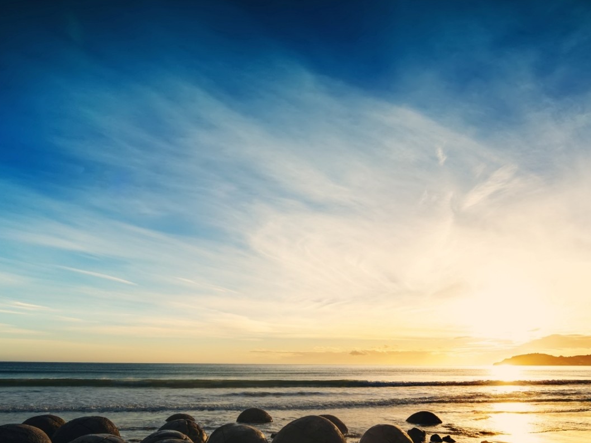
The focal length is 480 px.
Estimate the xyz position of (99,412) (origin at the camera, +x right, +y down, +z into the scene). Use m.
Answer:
(-8.69, 8.61, 21.50)

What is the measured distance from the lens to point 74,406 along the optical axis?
23545 millimetres

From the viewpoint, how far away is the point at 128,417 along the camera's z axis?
1929 cm

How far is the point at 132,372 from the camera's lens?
257ft

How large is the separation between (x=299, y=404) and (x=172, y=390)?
1195cm

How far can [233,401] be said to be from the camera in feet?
89.0

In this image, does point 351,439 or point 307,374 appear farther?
point 307,374

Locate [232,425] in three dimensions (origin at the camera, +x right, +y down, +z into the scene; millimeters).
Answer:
(-1393, 4658, 10724)

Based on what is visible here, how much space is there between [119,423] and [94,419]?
6243mm

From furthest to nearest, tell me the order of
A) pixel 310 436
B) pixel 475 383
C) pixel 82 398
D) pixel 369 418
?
pixel 475 383 → pixel 82 398 → pixel 369 418 → pixel 310 436

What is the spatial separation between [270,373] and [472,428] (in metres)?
56.7

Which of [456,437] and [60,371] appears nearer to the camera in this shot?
[456,437]

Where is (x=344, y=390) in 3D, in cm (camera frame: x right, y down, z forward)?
(404, 1402, 3877)

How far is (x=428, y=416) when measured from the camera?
61.9 ft

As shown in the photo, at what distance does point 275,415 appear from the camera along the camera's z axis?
21.8 m

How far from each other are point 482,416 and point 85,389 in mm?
27869

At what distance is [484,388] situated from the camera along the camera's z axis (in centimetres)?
4277

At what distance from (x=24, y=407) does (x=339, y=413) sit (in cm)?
1473

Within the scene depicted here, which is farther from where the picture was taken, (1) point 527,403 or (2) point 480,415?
(1) point 527,403

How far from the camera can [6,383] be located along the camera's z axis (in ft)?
129

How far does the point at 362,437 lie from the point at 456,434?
582 cm

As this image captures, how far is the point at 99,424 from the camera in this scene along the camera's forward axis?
11692 millimetres

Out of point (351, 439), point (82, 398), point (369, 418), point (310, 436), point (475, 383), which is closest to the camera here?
point (310, 436)
